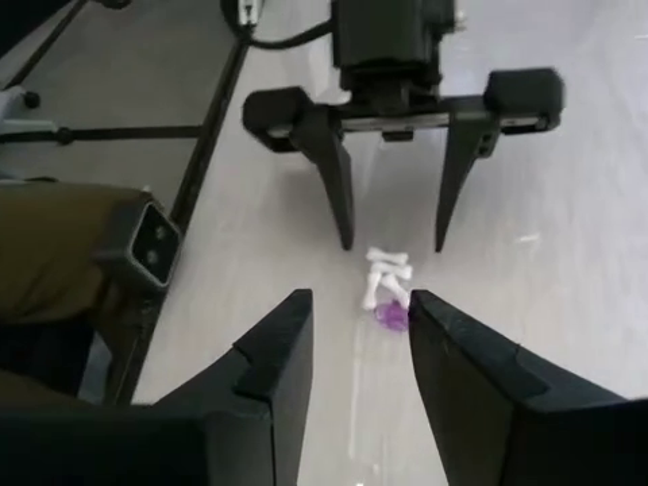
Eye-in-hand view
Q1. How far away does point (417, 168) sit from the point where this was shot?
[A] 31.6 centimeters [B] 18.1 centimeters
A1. [A] 31.6 centimeters

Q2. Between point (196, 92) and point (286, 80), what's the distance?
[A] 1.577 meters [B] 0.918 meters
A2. [A] 1.577 meters

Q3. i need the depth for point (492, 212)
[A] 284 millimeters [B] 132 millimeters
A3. [A] 284 millimeters

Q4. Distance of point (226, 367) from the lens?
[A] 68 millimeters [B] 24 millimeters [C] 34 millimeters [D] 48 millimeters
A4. [A] 68 millimeters

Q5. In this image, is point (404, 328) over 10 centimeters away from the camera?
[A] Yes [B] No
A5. [A] Yes

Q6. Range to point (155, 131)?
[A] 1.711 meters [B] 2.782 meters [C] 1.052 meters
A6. [A] 1.711 meters

